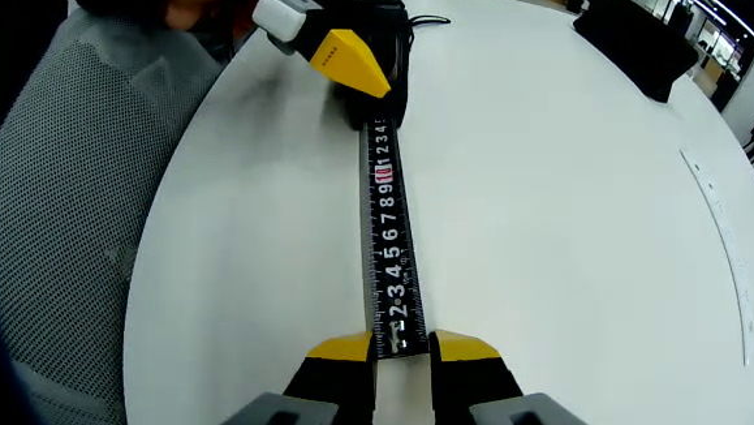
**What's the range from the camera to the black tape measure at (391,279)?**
About 12.7 cm.

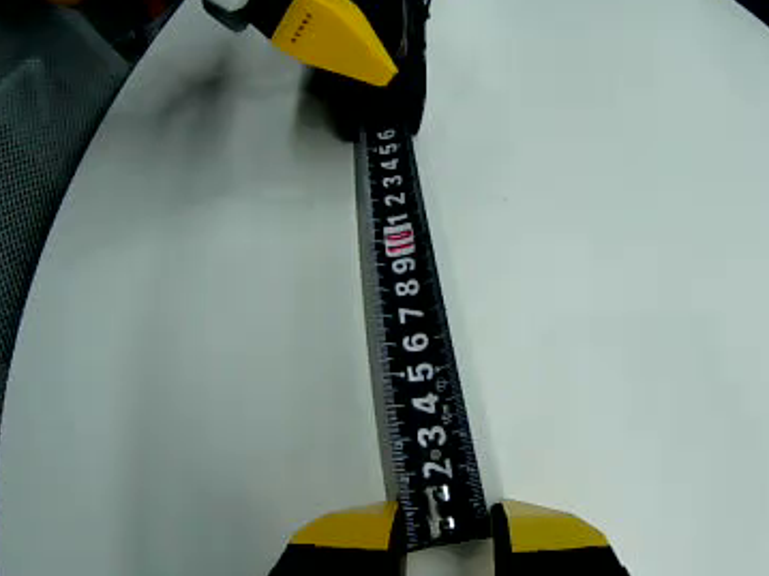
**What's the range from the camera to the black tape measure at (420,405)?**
About 12.9 cm.

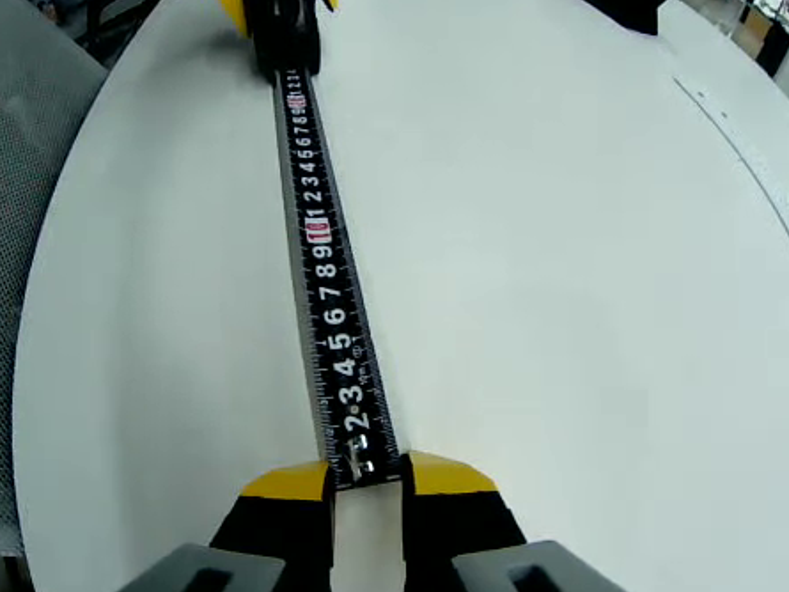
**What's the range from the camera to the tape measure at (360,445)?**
About 11.5 cm.

